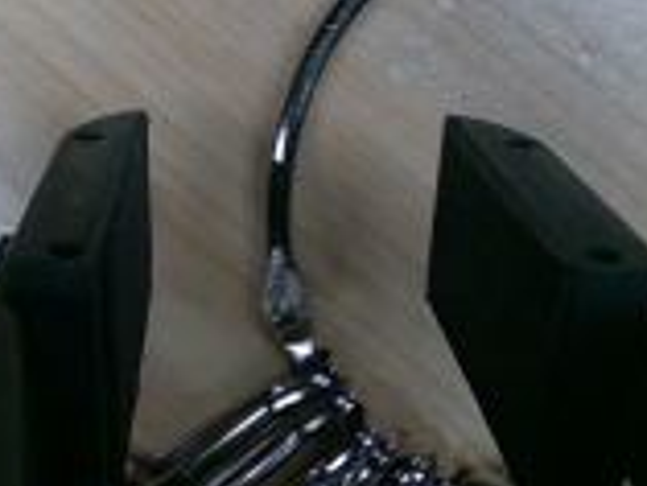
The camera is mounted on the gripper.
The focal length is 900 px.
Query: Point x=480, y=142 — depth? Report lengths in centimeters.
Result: I'd estimate 9.4 cm.
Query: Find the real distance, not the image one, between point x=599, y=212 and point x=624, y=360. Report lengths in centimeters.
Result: roughly 1.3 cm
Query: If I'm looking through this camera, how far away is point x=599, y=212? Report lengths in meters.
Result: It's about 0.083 m away.
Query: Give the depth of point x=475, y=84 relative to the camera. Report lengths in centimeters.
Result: Looks like 11.8 cm.
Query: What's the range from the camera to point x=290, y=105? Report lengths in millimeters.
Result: 113 mm or so.
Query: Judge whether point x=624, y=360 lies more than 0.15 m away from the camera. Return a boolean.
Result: false
